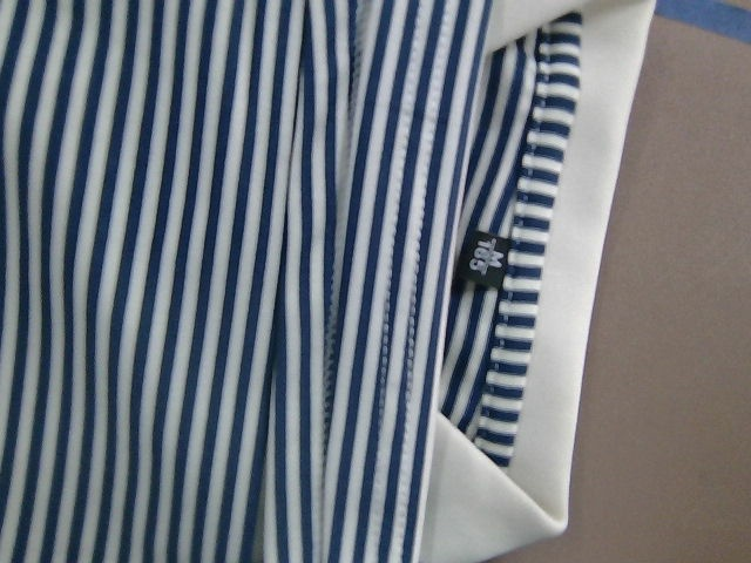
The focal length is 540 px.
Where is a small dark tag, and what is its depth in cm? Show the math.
Pixel: (484, 258)
Opposite edges: (478, 282), (490, 233)
Apparent size = sqrt((490 - 478)**2 + (282 - 233)**2) = 50 px
Actual size ~ 1.4 cm
Distance = focal length * actual size / apparent size = 540 * 1.4 / 50 = 15.1 cm
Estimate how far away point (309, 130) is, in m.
0.131
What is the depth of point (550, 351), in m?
0.152
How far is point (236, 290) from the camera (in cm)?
13.2
